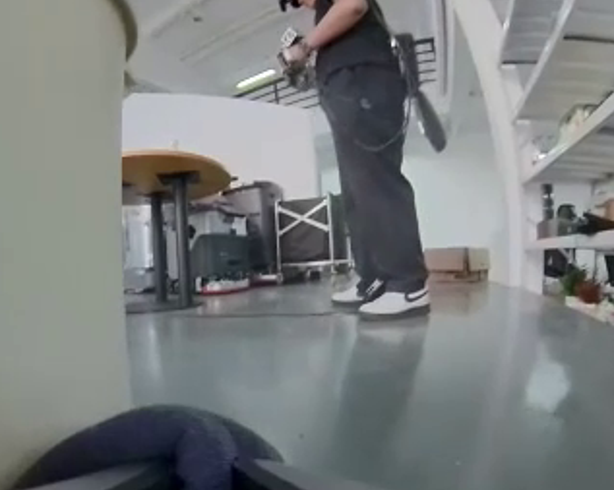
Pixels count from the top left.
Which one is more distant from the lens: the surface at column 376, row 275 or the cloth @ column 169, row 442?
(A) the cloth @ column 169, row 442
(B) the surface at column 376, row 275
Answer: (B) the surface at column 376, row 275
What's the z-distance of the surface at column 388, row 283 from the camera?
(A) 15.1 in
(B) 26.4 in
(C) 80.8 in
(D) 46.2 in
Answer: (D) 46.2 in
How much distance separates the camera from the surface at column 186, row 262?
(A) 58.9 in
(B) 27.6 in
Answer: (A) 58.9 in
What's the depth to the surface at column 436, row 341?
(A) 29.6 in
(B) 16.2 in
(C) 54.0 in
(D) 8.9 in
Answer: (A) 29.6 in
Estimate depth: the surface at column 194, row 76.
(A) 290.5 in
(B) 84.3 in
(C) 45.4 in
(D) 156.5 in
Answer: (A) 290.5 in
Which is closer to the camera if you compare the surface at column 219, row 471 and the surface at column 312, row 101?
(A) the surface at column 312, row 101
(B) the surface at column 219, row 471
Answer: (B) the surface at column 219, row 471
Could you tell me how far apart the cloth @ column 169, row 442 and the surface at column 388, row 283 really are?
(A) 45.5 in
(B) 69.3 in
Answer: (A) 45.5 in
